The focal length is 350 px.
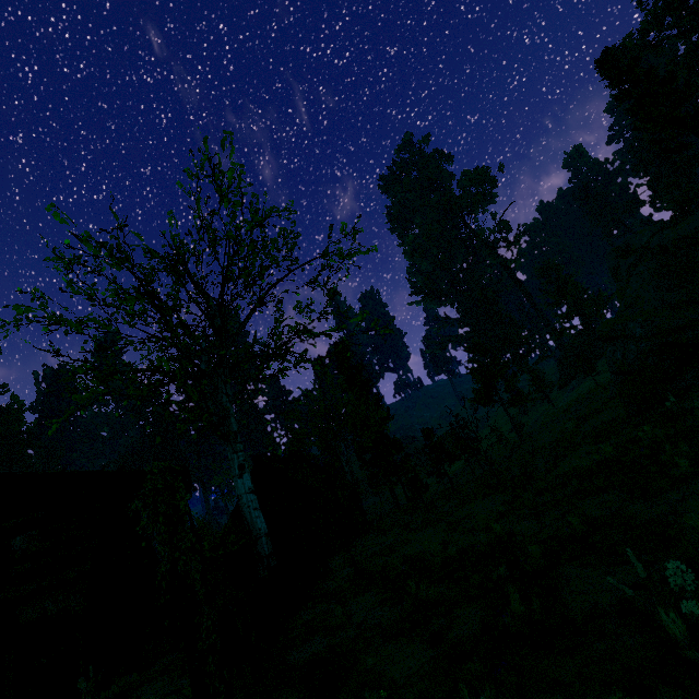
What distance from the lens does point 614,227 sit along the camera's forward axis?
215ft

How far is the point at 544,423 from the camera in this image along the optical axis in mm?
33469

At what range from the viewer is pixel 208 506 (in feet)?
214

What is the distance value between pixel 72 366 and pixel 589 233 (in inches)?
3313

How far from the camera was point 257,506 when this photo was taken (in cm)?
1186

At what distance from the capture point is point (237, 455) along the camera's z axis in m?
12.4

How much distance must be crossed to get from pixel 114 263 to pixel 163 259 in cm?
280

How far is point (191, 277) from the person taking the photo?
15422 mm

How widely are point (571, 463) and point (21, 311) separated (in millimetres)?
20027

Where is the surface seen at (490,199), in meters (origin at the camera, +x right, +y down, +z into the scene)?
(25.89, -27.49, 63.97)

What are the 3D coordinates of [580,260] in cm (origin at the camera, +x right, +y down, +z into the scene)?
(5164, -1990, 7812)

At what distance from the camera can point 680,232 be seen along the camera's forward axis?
25141 mm

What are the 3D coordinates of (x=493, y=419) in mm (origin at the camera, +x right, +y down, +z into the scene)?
(29562, 14500, 71938)

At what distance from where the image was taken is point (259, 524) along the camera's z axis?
11.5 meters

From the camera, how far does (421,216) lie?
73.9 meters

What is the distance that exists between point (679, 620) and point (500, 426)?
67262 mm
